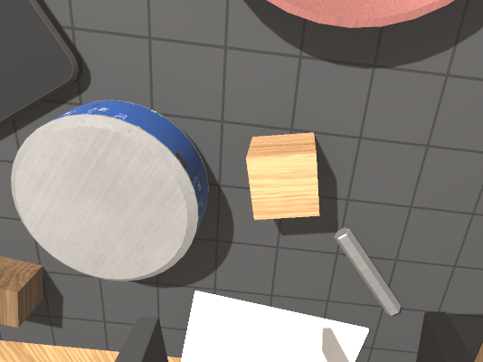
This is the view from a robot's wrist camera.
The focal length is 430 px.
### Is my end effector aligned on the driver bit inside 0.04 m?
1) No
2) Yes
1

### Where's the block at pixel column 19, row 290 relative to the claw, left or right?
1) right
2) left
2

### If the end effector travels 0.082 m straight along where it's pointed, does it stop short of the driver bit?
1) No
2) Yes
2

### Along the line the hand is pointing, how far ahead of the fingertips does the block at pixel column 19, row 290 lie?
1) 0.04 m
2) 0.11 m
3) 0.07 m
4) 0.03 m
2

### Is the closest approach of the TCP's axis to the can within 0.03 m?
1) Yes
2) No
2

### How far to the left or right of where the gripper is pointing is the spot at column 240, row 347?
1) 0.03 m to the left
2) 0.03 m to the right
1

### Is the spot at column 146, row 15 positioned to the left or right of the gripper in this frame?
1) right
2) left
2

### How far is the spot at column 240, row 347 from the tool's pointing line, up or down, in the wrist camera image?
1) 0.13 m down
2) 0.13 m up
1

